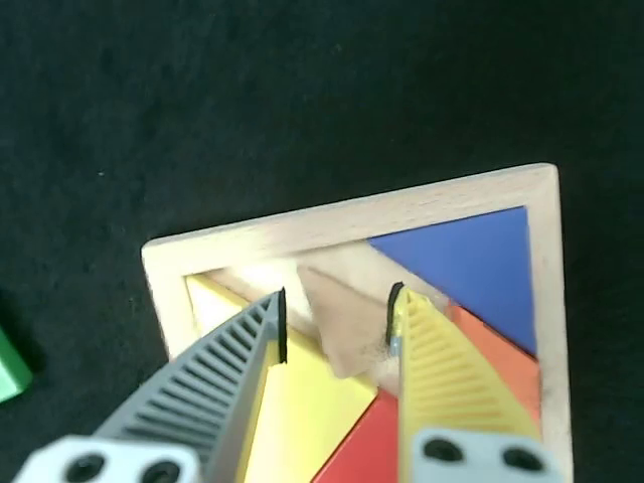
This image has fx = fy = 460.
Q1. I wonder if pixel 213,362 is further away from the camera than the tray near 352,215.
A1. no

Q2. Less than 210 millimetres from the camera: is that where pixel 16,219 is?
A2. yes

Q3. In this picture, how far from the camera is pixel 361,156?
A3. Estimated at 133 millimetres.

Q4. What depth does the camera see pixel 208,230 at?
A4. That's 133 millimetres.

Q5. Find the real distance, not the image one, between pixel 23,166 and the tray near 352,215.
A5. I'd say 93 millimetres.

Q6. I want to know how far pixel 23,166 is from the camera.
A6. It's roughly 127 millimetres from the lens.

